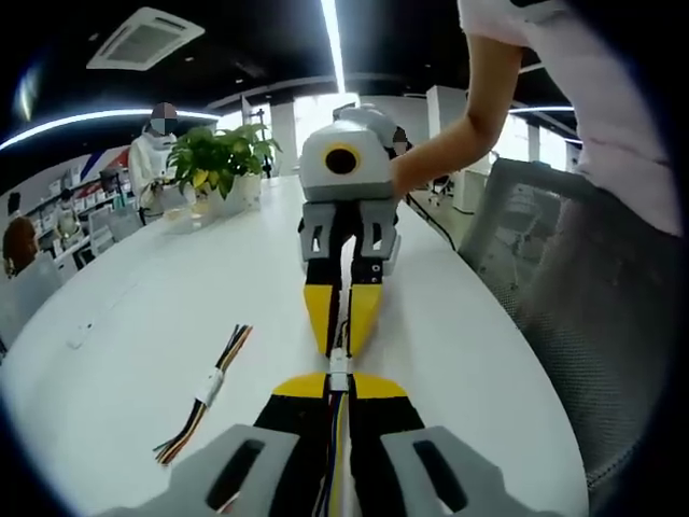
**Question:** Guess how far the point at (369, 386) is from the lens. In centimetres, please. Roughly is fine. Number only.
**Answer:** 9

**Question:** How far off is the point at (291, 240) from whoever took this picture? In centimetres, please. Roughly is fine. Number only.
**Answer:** 41

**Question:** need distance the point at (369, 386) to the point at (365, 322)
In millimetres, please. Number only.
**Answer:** 54

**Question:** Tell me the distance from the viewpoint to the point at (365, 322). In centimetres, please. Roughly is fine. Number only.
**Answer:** 14

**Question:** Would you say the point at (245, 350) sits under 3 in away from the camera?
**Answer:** no

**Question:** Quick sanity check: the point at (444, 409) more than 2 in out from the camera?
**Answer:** yes

